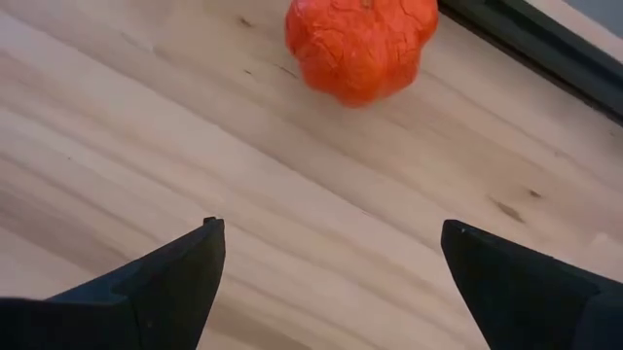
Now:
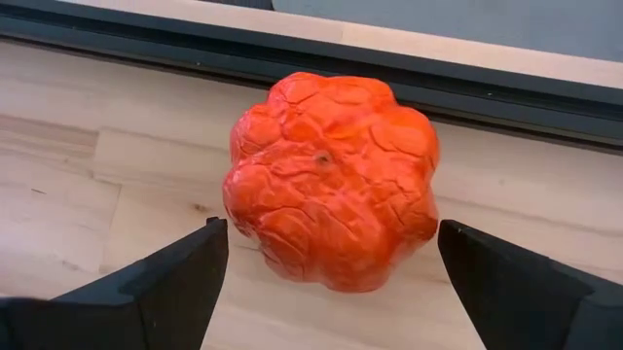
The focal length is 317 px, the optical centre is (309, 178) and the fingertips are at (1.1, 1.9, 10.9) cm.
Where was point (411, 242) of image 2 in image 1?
[399, 77]
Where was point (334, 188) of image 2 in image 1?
[368, 26]
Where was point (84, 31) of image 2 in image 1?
out of view
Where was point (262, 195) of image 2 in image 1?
[320, 18]
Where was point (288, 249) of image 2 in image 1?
[327, 56]
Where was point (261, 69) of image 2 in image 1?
out of view
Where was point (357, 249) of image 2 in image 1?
[369, 67]
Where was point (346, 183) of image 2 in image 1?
[376, 25]
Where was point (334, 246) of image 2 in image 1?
[356, 61]
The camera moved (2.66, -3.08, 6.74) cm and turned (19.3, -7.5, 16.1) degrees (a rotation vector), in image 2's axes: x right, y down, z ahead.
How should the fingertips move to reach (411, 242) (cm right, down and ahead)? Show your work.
Same point in image 1: (399, 77)
Lens distortion: small
Corrected for the turn = (399, 77) rotated by (-19.3, 7.5, -16.1) degrees = (422, 158)
Shift in y = 158 - 242 = -84 px
Pixels from centre = 158 - 178 = -20 px
Depth = (focal length × move down - pixels from centre × move ahead) / shift = (317 × (-3.08) - (-20) × 6.74) / (-84) = (-976.36 - (-134.8)) / (-84) = -841.56 / (-84) = 10.0 cm
Right of the camera = (x - centre x) × depth / focal length = (411 - 309) × 10.0 / 317 = 3.2 cm
Down from the camera = (y - centre y) × depth / focal length = (242 - 178) × 10.0 / 317 = 2.0 cm
From the fingertips = (right, down, depth) - fingertips = (3.2, 2.0, 10.0) - (1.1, 1.9, 10.9) = (2.1, 0.1, -0.9) cm
Between the fingers? maybe
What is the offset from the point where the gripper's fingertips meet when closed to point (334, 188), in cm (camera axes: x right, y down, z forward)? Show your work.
Same point in image 1: (368, 26)
Lens distortion: small
Corrected for the turn = (368, 26) rotated by (-19.3, 7.5, -16.1) degrees = (376, 125)
Shift in y = 125 - 188 = -63 px
Pixels from centre = 125 - 178 = -53 px
Depth = (focal length × move down - pixels from centre × move ahead) / shift = (317 × (-3.08) - (-53) × 6.74) / (-63) = (-976.36 - (-357.22)) / (-63) = -619.14 / (-63) = 9.8 cm
Right of the camera = (x - centre x) × depth / focal length = (334 - 309) × 9.8 / 317 = 0.8 cm
Down from the camera = (y - centre y) × depth / focal length = (188 - 178) × 9.8 / 317 = 0.3 cm
From the fingertips = (right, down, depth) - fingertips = (0.8, 0.3, 9.8) - (1.1, 1.9, 10.9) = (-0.3, -1.6, -1.1) cm
Between the fingers? no
